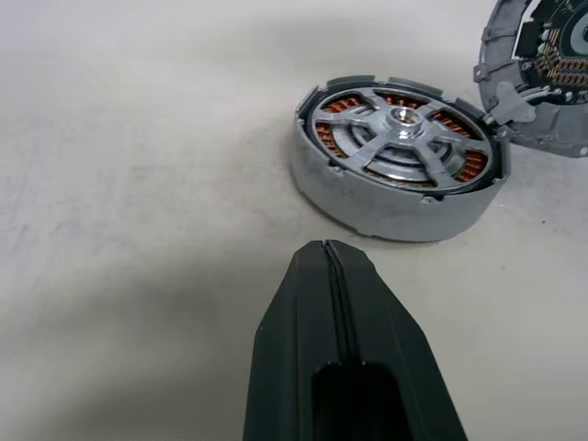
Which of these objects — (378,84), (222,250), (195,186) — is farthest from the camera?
(378,84)

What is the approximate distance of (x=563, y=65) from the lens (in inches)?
5.26

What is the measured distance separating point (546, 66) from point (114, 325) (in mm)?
180

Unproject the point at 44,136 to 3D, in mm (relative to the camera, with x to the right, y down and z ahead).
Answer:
(-116, -40, 168)

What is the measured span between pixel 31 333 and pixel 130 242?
0.134 feet

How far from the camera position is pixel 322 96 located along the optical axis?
171 millimetres

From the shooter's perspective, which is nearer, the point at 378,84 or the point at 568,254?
the point at 568,254

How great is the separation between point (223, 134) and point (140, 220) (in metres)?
0.065

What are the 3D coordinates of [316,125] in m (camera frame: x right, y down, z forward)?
(0.010, -0.042, 0.156)

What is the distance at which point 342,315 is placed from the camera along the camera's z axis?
0.065 metres

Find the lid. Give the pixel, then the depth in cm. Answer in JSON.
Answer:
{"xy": [542, 83], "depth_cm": 13.9}

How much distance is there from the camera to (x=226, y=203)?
151 mm

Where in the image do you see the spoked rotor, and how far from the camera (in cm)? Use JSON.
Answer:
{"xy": [404, 138], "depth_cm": 15.0}

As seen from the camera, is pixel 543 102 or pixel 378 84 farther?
pixel 378 84

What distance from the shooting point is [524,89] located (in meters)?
0.144

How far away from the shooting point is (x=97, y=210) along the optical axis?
142mm

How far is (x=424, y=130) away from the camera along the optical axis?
156 mm

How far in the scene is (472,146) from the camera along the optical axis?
0.497 feet

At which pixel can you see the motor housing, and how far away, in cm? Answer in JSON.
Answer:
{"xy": [386, 207], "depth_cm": 13.3}

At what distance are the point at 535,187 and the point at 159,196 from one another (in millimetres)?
178
